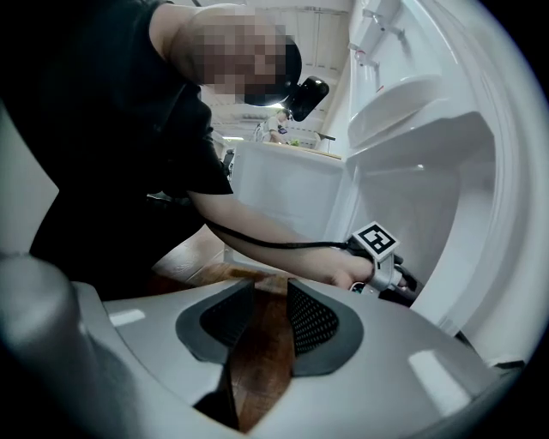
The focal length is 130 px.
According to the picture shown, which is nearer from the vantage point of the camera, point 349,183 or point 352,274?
point 352,274

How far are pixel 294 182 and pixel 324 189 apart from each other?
8.2 centimetres

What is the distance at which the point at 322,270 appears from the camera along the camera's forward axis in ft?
0.650

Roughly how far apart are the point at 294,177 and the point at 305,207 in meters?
0.086

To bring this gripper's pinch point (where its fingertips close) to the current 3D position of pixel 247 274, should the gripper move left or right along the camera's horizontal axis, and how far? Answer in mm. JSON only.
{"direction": "left", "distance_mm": 77}

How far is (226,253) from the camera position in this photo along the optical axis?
352 millimetres

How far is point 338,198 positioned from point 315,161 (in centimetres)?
11.1

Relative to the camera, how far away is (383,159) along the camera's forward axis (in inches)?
6.54

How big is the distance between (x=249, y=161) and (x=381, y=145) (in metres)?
0.271

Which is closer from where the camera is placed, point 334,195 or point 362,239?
point 362,239

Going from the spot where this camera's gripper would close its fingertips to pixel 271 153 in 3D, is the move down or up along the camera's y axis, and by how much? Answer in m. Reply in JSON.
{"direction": "up", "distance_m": 0.209}

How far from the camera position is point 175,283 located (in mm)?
271

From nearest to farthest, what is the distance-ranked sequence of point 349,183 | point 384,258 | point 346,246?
point 384,258
point 346,246
point 349,183

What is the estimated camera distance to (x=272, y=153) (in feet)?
0.968

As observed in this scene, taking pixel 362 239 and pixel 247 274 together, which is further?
pixel 247 274

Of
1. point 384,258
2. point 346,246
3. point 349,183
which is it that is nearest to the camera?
point 384,258

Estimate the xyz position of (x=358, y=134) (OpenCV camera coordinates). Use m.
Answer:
(0.154, -0.150, 0.184)

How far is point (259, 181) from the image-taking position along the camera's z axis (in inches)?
12.56

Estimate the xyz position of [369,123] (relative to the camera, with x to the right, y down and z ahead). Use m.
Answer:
(0.145, -0.143, 0.143)

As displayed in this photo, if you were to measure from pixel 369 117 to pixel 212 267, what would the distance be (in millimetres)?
527

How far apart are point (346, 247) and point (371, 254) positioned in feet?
0.170

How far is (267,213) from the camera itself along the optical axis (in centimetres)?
34.9

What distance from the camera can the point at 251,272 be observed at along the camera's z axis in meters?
0.402

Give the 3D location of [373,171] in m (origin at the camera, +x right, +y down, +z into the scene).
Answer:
(0.203, -0.092, 0.216)

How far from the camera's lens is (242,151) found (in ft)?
0.949

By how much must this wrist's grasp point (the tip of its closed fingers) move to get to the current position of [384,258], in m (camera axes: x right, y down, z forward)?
(0.169, 0.008, 0.043)

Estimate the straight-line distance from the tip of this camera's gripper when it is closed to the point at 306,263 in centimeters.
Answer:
11.9
